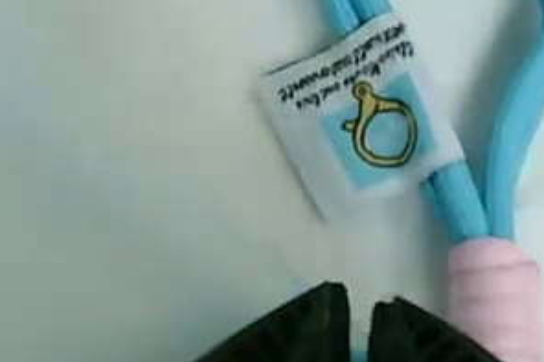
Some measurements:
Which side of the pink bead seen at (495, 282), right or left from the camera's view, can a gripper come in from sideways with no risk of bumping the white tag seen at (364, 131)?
right

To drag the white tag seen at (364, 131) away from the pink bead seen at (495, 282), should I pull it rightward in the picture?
no

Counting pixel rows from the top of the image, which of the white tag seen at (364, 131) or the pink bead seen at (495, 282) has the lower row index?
the white tag

